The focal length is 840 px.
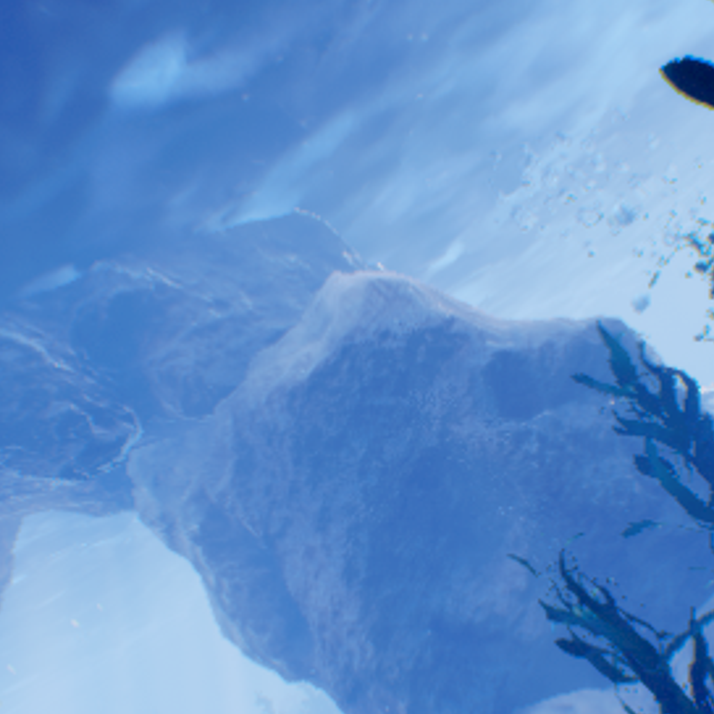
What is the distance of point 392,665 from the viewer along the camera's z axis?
39.3 feet

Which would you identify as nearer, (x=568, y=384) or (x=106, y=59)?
(x=106, y=59)

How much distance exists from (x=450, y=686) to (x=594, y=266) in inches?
1492

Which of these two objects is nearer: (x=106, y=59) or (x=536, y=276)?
(x=106, y=59)

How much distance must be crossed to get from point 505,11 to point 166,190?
6.71m

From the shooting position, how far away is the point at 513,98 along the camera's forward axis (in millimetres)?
18838

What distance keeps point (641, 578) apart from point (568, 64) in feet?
39.2

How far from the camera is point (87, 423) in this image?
1279cm

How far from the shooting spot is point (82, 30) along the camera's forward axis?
9745mm

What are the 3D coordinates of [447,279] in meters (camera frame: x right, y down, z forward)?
(3.14, -2.45, 28.95)

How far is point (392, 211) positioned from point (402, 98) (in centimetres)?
466

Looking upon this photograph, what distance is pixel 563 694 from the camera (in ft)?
37.4

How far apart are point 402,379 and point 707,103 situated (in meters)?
9.48

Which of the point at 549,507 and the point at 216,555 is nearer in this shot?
the point at 549,507

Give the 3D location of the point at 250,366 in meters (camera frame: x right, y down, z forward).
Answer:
(-1.70, 0.23, 13.87)

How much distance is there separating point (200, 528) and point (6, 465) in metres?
3.11

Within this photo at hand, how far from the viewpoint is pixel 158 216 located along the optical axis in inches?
549

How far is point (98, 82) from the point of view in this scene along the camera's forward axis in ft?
34.7

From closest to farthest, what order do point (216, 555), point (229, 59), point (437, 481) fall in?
point (229, 59)
point (437, 481)
point (216, 555)

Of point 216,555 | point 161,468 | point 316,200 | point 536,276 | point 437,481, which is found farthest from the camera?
point 536,276

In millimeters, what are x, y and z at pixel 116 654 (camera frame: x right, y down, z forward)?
(-20444, 25741, 70243)

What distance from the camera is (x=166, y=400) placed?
46.0 feet

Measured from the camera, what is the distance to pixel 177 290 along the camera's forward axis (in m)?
14.2
